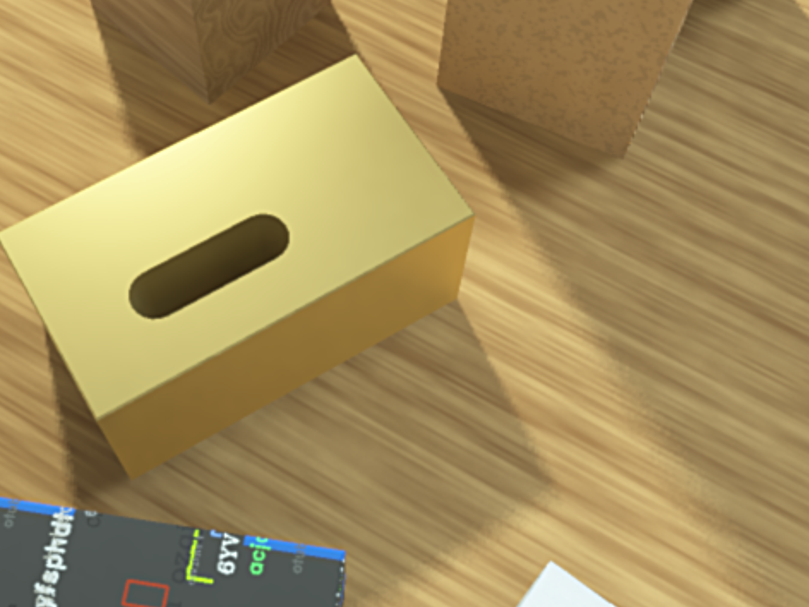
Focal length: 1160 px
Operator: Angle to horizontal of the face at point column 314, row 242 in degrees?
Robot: 0 degrees
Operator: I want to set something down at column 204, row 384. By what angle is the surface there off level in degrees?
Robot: 90 degrees
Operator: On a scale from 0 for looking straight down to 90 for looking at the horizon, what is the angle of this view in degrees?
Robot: 25 degrees
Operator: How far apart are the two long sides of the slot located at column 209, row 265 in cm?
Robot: 1.3 centimetres
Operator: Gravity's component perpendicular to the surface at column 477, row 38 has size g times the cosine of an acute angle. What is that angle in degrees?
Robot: 90 degrees
